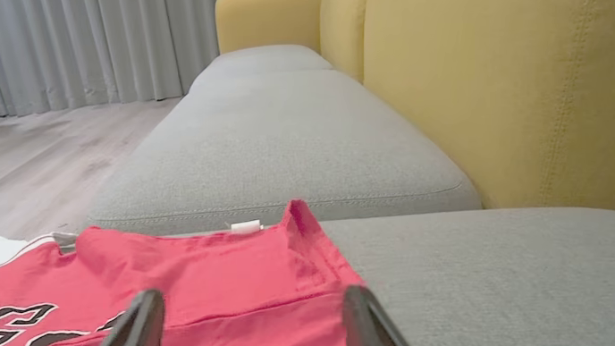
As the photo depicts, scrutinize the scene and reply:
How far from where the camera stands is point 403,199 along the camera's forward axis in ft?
1.888

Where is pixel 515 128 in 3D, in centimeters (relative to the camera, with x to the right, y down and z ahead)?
(24.6, -4.9, 58.4)

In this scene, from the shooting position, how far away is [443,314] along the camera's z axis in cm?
26.6

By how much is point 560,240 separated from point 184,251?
0.301m

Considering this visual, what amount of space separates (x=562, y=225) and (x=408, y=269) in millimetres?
169

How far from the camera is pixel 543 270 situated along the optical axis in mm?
320

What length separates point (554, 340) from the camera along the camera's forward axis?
9.66 inches

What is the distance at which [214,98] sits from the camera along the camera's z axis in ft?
3.582

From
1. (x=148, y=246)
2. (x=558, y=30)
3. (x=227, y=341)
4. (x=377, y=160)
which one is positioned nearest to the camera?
(x=227, y=341)

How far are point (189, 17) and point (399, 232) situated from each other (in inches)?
134.40

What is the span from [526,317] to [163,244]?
264 millimetres

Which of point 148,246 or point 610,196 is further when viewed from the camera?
point 610,196

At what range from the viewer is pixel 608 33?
1.624 ft

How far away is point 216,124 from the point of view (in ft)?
2.714

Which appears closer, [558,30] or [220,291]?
[220,291]

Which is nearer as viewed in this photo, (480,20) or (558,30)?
(558,30)

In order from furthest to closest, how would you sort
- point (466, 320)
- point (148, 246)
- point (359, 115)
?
point (359, 115)
point (148, 246)
point (466, 320)

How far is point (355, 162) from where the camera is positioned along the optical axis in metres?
0.630

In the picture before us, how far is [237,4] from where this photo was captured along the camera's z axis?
267.4 centimetres

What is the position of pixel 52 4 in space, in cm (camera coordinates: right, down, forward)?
(-189.1, -125.9, 332.6)

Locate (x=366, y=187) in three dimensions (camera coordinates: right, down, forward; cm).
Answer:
(7.4, 2.0, 58.3)

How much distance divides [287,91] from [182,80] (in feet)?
8.785

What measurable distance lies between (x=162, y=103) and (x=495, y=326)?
3.380 m
